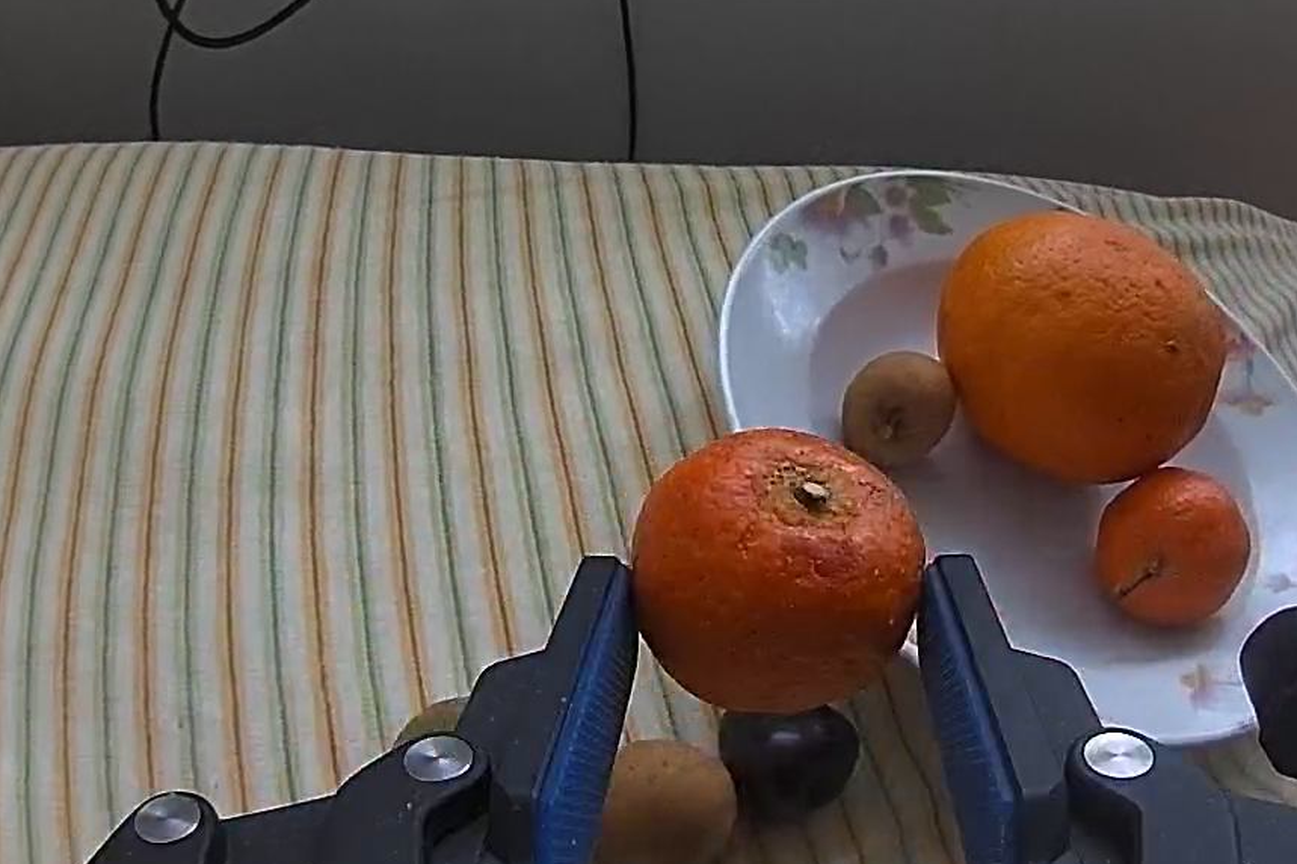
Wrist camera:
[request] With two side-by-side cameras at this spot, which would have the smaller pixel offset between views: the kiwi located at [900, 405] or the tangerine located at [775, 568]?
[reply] the kiwi
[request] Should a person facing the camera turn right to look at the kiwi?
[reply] no
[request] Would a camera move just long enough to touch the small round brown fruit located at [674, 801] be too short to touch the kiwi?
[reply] yes
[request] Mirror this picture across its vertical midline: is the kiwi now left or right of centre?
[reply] left
